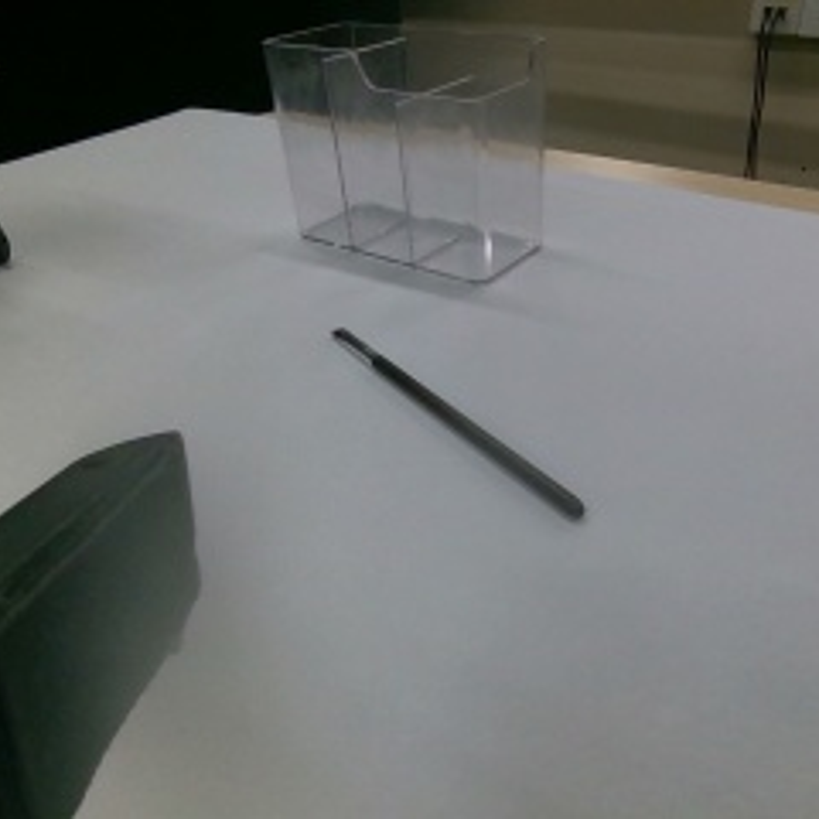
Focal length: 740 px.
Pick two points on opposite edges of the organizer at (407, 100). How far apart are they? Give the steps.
Real span ~ 13.1 cm
Opposite edges: (285, 149), (541, 156)
Span in pixels = sqrt((541 - 285)**2 + (156 - 149)**2) = 256 px
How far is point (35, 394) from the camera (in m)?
0.29
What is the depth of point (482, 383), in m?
0.29
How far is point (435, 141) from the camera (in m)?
0.32
